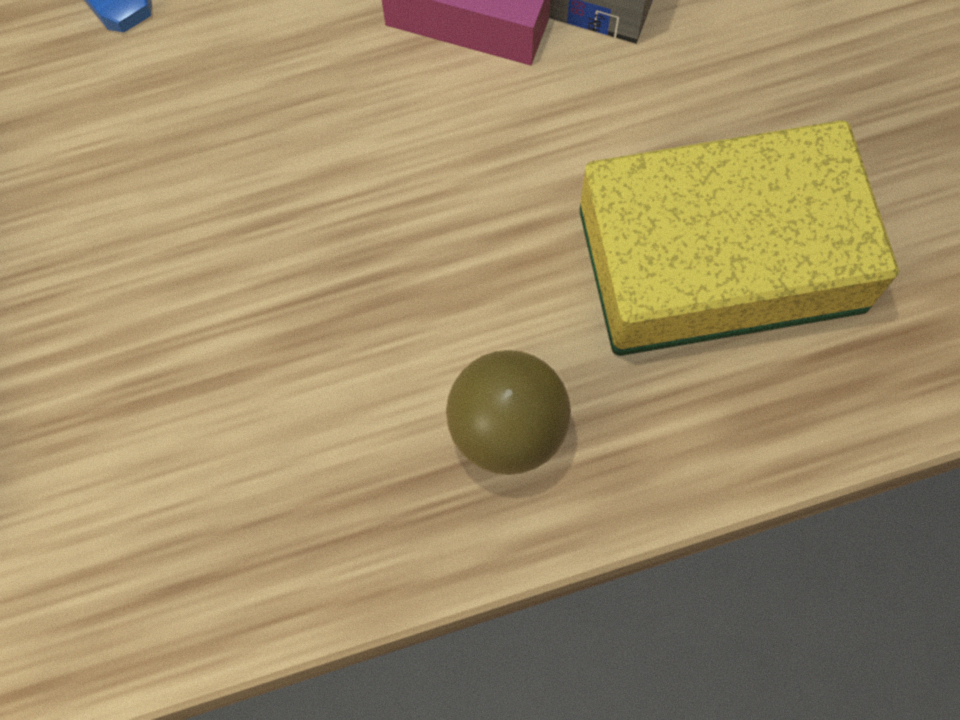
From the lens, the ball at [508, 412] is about 337 millimetres away.
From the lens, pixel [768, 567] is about 1111 millimetres away.
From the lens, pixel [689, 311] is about 355 millimetres away.
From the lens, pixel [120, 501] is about 369 millimetres away.
